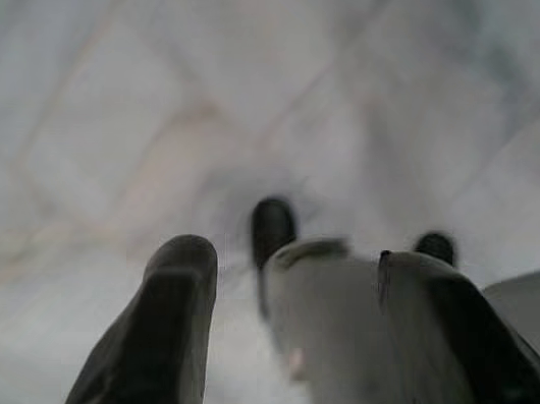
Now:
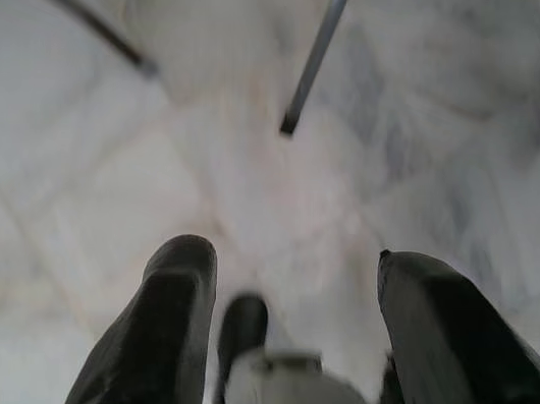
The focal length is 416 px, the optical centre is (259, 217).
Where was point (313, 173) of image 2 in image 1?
[292, 18]
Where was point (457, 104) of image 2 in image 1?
out of view
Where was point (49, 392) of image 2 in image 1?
[104, 318]
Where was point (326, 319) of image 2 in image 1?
[351, 169]
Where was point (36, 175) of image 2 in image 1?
[9, 114]
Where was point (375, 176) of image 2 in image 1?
[361, 0]
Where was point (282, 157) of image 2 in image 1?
[254, 11]
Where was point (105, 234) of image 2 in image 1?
[100, 152]
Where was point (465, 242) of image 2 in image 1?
[480, 43]
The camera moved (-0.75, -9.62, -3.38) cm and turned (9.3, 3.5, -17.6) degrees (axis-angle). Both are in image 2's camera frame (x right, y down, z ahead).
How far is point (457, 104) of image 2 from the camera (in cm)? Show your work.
Match in image 1: out of view, so can't triangulate
Estimated depth ≈ 75.8 cm
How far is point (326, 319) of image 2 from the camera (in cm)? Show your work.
Match in image 1: (351, 169)
Lens distortion: small
Corrected for the turn = (351, 169) rotated by (-9.3, -3.5, 17.6) degrees = (325, 262)
Shift in y = 262 - 319 = -57 px
Pixels from centre = 262 - 217 = 45 px
Depth = (focal length * move down - pixels from centre * move ahead) / shift = (416 * (-9.62) - 45 * (-3.38)) / (-57) = (-4001.92 - (-152.1)) / (-57) = -3849.82 / (-57) = 67.5 cm
